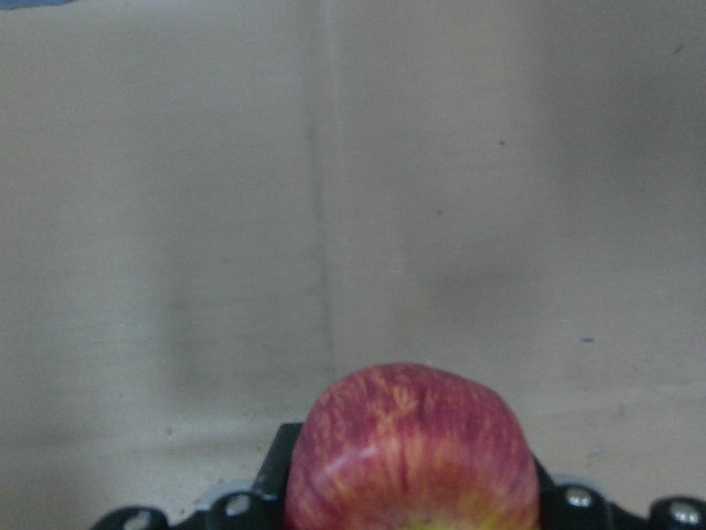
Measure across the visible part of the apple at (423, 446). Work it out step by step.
Actual size ≈ 5.5 cm
Endpoints: (295, 446), (527, 446)
Size in the image = 527 − 295 = 232 px
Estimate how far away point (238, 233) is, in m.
0.26
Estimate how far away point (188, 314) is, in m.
0.26
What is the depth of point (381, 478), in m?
0.10
